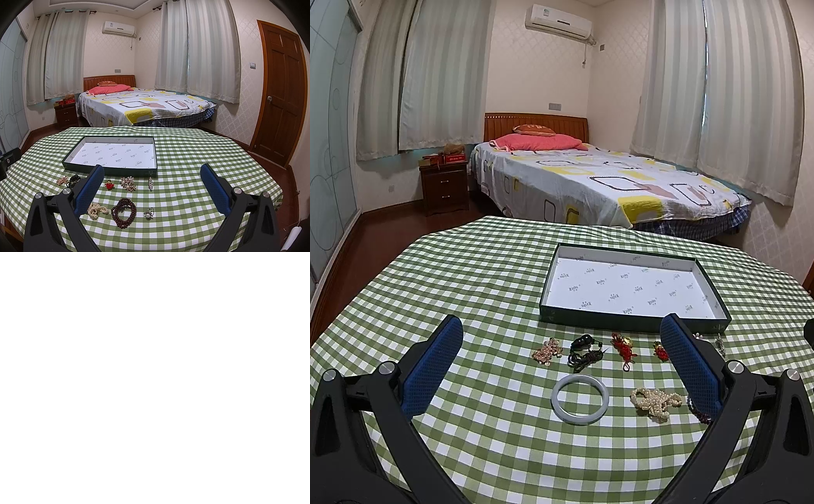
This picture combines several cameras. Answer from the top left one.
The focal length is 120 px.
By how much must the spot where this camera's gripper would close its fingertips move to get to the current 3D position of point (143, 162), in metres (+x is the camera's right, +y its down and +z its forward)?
(-0.027, 0.066, 0.278)

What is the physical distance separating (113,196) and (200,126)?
187.6 cm

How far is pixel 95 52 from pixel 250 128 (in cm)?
334.1

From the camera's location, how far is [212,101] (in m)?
1.616

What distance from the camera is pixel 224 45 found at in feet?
3.562

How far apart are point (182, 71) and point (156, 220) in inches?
80.49

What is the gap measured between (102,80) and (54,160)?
2.542 m

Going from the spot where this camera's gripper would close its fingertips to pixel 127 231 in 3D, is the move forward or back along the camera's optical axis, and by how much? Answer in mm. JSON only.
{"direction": "forward", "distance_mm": 52}

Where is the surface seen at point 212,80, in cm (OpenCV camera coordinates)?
(87.7, -74.6, 141.8)

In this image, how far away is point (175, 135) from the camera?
23.15 inches

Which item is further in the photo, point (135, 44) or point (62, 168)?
point (135, 44)

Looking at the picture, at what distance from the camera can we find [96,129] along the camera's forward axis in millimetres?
654

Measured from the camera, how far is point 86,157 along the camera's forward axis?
410mm

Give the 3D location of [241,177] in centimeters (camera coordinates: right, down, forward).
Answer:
(32.0, 15.9, 30.7)

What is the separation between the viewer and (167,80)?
2.041 m

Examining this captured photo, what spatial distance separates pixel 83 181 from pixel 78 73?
2.674m

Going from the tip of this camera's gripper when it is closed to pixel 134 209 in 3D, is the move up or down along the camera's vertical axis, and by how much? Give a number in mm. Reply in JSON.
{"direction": "down", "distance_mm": 139}

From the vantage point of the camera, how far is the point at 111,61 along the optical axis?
95.36 inches

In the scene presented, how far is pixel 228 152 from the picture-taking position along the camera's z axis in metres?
0.464

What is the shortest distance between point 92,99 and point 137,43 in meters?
2.282

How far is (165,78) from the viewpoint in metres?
2.155

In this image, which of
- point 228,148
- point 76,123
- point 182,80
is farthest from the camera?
point 76,123

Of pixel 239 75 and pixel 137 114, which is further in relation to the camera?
pixel 239 75

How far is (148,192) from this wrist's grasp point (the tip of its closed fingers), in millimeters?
201

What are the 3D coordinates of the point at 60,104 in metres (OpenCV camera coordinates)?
(-1.702, -0.528, 1.703)

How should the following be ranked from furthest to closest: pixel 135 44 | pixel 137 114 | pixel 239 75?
pixel 135 44 > pixel 239 75 > pixel 137 114

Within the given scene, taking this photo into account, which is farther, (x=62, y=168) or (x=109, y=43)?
(x=109, y=43)
